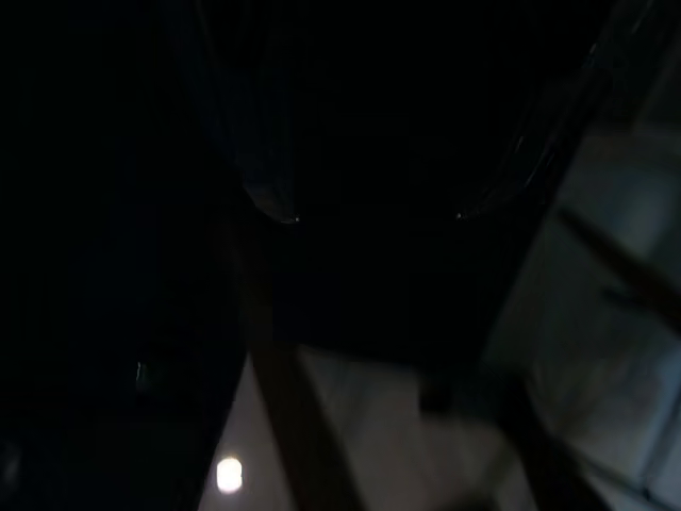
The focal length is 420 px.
Please tell me the depth of the point at [667, 171] as seen from the camera.
Options: 0.415 meters | 0.856 meters
0.856 meters
Please tell me the depth of the point at [569, 482] as seen from the camera.
Options: 2.674 meters | 1.476 meters | 0.815 meters
0.815 meters
Please tell me the depth of the point at [596, 233] as seen from the camera.
Options: 0.446 meters | 0.234 meters | 0.851 meters | 1.624 meters
0.851 meters
Please tell me the depth of the point at [651, 188] as seen from the camera.
Options: 0.592 meters | 0.407 meters | 0.863 meters
0.863 meters
Please tell me the depth of the point at [636, 190] as seen from the camera.
Options: 1.408 meters | 0.858 meters
0.858 meters
Please tell me the depth of the point at [620, 218] as seen from the camera.
Options: 0.870 meters | 0.424 meters
0.870 meters
The point at [618, 190] is how far from the camera?
Options: 1.787 meters | 0.852 meters
0.852 meters
Report the point-to-point distance between the point at [667, 171] and the point at [569, 482].
Options: 3.117 meters | 1.433 meters | 0.659 meters | 0.303 meters
0.659 meters
